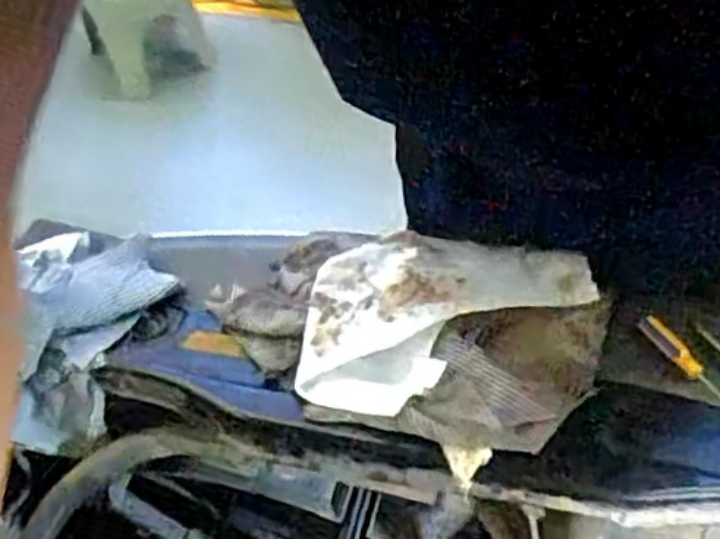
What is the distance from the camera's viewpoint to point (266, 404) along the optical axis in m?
0.597

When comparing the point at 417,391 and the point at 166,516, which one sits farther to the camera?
the point at 166,516

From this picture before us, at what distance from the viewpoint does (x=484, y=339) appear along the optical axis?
1.974 ft

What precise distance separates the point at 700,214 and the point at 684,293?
66mm

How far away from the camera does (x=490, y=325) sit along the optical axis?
0.608 meters

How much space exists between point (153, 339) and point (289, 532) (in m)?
0.228

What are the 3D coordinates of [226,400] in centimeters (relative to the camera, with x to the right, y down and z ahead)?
(-9.4, 9.2, 60.3)

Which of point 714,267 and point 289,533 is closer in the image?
point 714,267

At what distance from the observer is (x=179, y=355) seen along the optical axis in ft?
2.120

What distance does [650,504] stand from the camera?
0.559m

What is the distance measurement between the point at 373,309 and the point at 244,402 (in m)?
0.115

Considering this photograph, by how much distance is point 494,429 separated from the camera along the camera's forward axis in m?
0.568

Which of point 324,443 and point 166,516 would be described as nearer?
point 324,443

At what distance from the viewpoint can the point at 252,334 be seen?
650mm

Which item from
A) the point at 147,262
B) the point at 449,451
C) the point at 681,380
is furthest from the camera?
the point at 147,262

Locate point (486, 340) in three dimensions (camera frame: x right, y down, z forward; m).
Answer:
(0.089, 0.050, 0.601)

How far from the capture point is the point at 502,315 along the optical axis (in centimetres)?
61.5

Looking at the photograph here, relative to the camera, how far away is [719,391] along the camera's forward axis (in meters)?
0.616

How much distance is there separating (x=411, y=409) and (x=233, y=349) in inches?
5.83

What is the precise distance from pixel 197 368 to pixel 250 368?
3.8 centimetres

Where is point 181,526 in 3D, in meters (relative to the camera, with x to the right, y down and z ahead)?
(-0.153, 0.220, 0.735)

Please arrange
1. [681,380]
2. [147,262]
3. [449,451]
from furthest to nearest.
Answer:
[147,262] → [681,380] → [449,451]

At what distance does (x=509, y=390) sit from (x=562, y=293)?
4.15 inches
